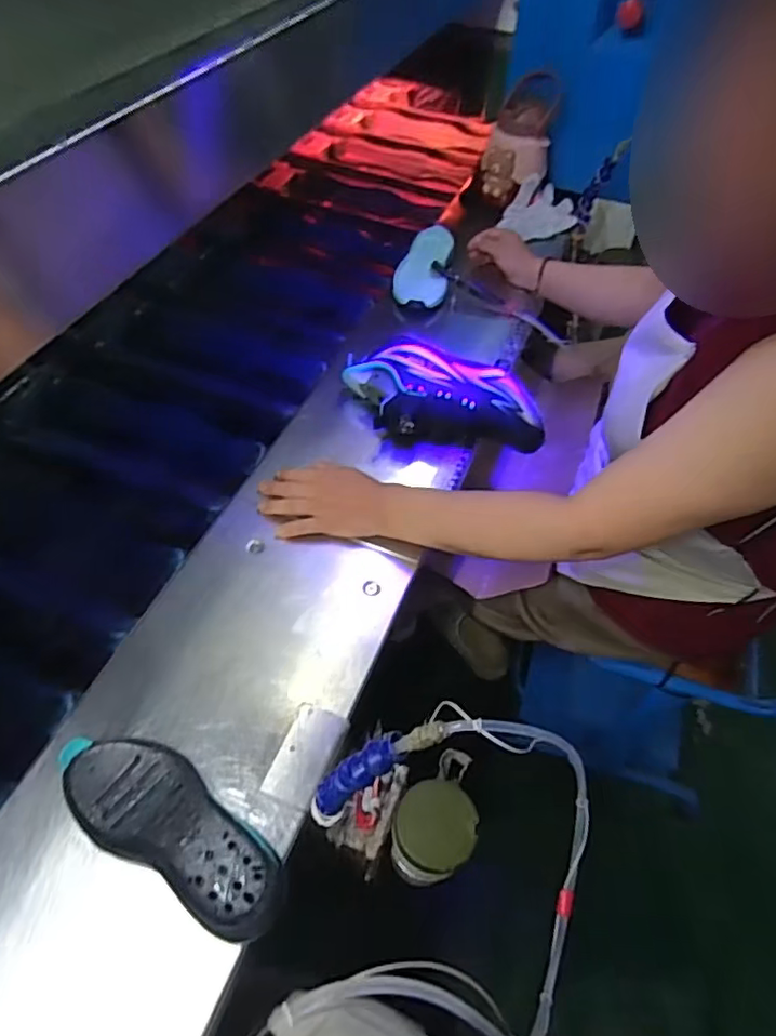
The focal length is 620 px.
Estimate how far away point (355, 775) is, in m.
0.463
